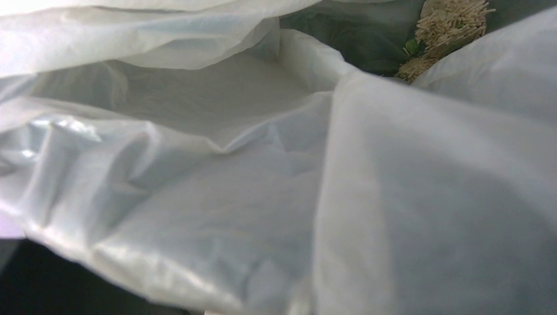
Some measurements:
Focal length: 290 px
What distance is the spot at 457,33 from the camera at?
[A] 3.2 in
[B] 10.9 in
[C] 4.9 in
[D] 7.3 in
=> [D]
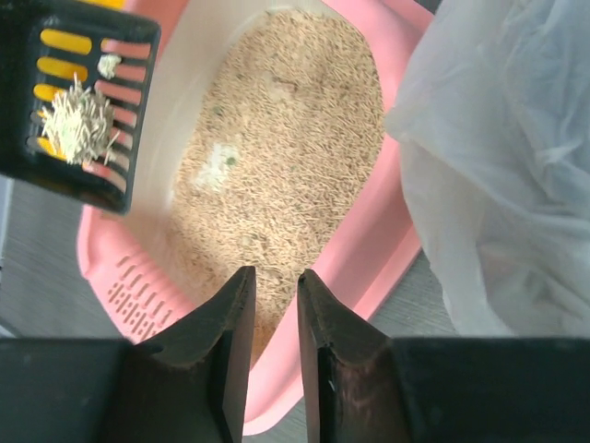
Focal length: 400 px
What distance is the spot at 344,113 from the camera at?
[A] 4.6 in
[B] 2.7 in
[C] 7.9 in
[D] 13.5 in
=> [D]
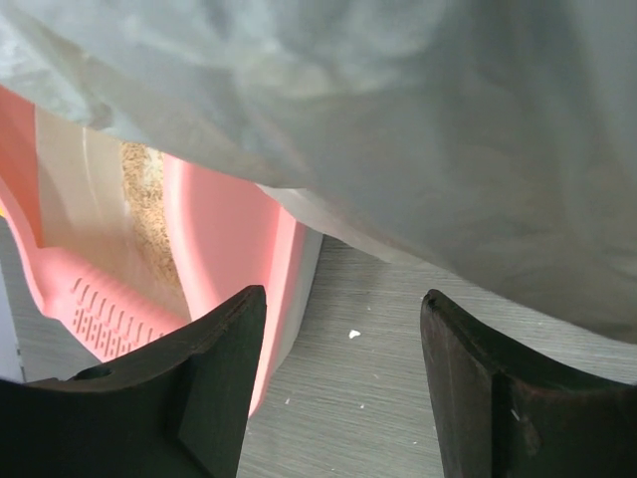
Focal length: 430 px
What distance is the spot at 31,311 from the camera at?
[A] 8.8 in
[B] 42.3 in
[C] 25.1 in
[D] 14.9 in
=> [C]
